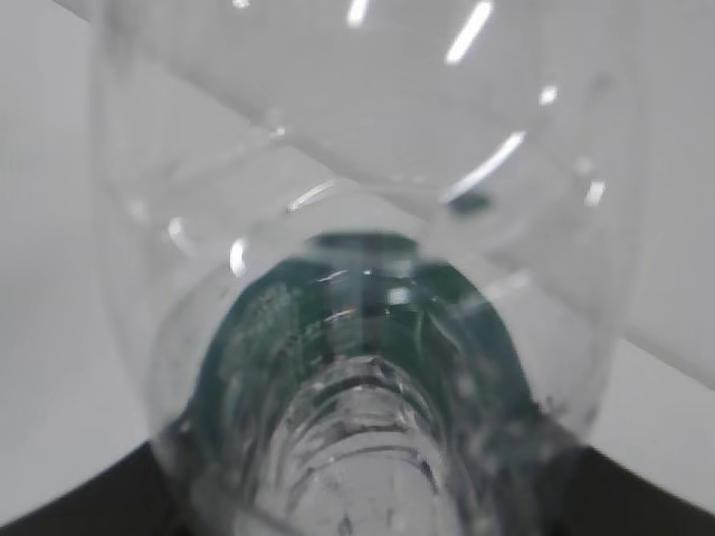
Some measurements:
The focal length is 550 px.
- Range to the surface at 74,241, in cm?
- ~38.6cm
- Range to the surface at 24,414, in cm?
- ~31.0cm
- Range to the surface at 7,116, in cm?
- ~43.2cm
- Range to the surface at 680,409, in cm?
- ~45.8cm
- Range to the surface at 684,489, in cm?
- ~41.1cm
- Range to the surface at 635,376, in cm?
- ~46.6cm
